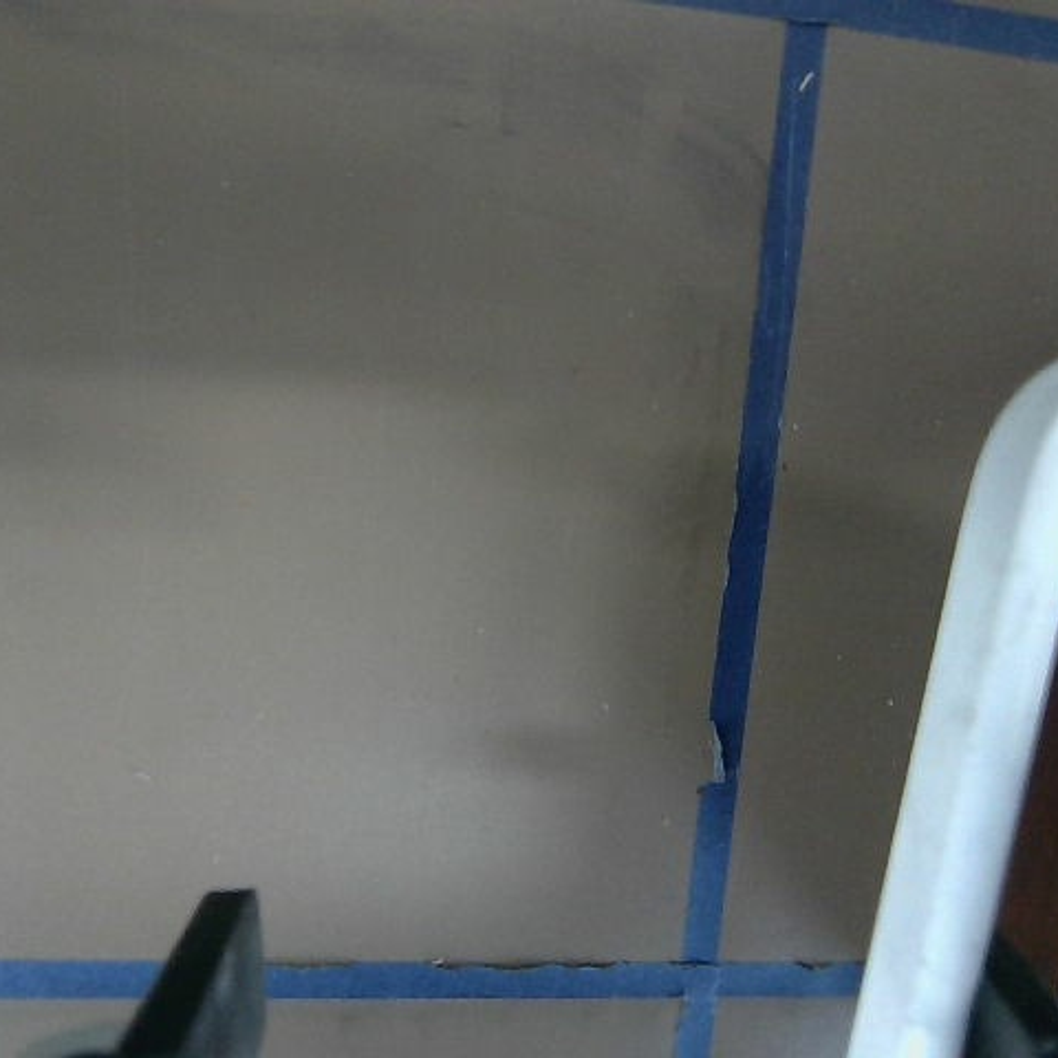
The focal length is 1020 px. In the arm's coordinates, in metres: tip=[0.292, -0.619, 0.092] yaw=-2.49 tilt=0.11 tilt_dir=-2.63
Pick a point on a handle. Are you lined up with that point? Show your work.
Handle: pixel (1012, 664)
Going straight down, the gripper lands at: (498, 725)
Gap right in the image ~ 0.041 m
Gap up in the image ~ 0.048 m
Image right, in the arm's axes = (cos(yaw), sin(yaw)) = (cos(-2.49), sin(-2.49)) = (-0.795, -0.606)
Image up, in the arm's axes = (-sin(yaw), cos(yaw)) = (0.606, -0.795)
Move = gap right * image right + gap up * image up = 0.041 * (-0.795, -0.606) + 0.048 * (0.606, -0.795) = (-0.004, -0.063) m
Target = tip + move = (0.292, -0.619) + (-0.004, -0.063) = (0.288, -0.682) m
Distance to move = sqrt((-0.004)**2 + (-0.063)**2) = 0.063 m
Lined up (within 0.02 m)? 0.063 >= 0.02, so no
